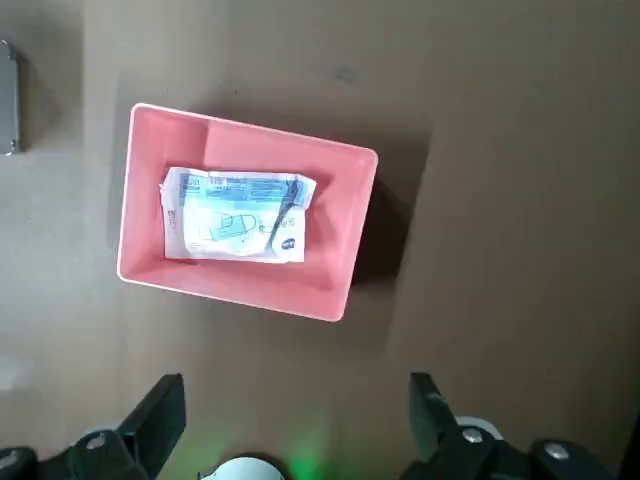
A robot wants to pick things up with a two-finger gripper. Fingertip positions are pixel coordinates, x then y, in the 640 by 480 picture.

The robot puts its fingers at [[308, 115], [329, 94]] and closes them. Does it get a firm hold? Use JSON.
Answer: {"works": false, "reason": "misses"}

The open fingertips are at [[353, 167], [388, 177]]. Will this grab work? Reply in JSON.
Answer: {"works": true}

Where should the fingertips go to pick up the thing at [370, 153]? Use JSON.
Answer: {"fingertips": [[350, 159], [372, 140]]}

